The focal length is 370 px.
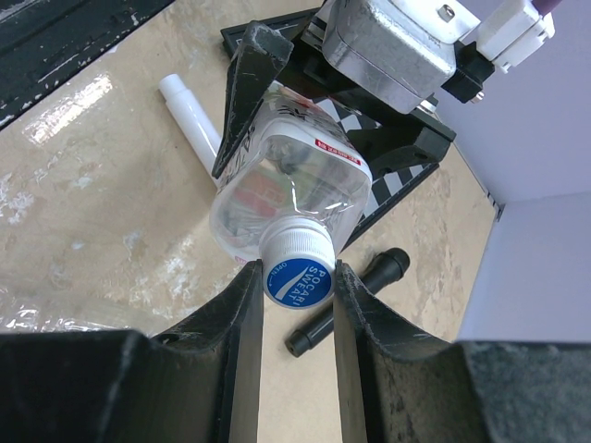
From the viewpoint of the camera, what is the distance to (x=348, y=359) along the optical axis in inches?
3.54

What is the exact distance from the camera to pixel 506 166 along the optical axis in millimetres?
795

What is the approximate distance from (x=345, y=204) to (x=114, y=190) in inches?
10.68

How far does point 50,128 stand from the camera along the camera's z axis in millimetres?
335

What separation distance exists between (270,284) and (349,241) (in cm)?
38.2

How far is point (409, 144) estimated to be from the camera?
0.193 metres

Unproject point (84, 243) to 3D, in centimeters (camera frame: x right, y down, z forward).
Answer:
(-19.7, 2.1, 34.0)

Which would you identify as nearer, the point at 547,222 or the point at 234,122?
the point at 234,122

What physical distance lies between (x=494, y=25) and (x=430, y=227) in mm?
581

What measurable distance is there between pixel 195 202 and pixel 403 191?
0.346 meters

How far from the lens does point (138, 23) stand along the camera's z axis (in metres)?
0.391

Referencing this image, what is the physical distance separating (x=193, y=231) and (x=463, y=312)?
560 mm

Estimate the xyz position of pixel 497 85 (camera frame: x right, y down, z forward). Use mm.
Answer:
(378, -255, 673)

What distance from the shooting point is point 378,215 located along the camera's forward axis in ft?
1.816

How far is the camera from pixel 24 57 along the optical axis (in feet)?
1.069

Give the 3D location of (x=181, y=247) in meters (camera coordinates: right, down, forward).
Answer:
(-0.122, 0.028, 0.393)

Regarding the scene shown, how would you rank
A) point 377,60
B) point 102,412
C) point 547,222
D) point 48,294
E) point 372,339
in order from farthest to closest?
point 547,222 > point 48,294 > point 377,60 > point 372,339 > point 102,412

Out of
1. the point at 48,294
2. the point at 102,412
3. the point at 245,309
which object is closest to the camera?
the point at 102,412

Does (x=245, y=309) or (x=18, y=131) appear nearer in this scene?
(x=245, y=309)

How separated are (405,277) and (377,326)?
556 mm

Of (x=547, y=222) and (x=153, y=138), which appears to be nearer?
(x=153, y=138)

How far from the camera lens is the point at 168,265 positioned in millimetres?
382

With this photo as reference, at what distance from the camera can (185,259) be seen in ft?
1.292
